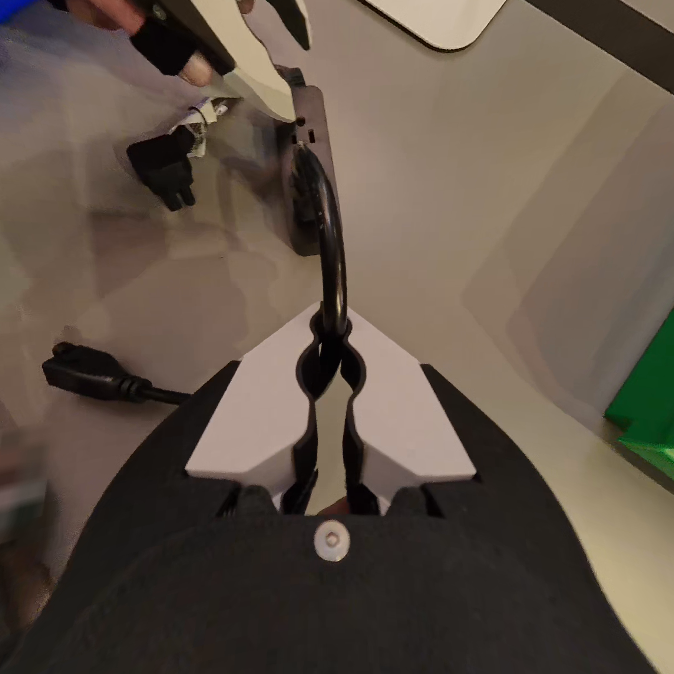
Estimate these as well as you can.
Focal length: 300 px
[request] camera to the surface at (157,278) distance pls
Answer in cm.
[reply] About 22.6 cm.
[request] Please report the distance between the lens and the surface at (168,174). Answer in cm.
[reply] About 19.8 cm.
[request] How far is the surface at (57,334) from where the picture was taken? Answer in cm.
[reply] About 21.9 cm.
